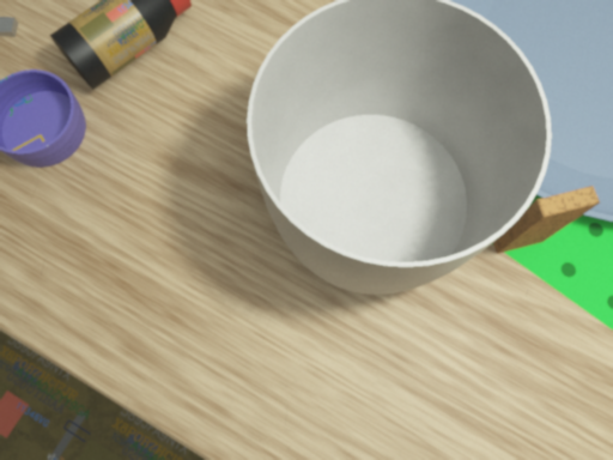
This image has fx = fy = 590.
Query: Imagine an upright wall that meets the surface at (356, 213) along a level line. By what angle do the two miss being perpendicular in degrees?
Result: 0°.
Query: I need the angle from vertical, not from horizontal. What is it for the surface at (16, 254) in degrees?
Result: 90°.
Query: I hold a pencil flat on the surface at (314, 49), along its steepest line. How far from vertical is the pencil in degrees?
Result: 1°.
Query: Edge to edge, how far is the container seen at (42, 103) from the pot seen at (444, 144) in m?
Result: 0.13 m.
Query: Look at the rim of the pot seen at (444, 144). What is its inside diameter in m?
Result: 0.14 m.
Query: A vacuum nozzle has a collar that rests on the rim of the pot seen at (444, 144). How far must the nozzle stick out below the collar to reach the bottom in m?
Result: 0.12 m.
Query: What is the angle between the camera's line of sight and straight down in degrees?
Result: 16°.
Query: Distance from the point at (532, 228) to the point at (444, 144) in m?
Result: 0.10 m.
